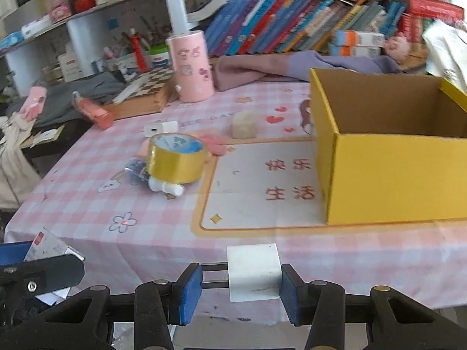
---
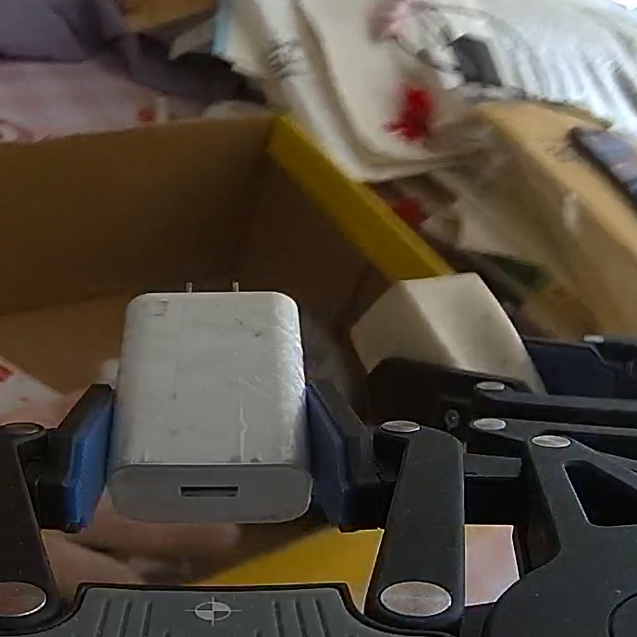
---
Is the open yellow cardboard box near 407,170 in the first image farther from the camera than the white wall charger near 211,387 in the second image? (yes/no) yes
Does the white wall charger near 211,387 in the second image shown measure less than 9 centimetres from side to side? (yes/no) yes
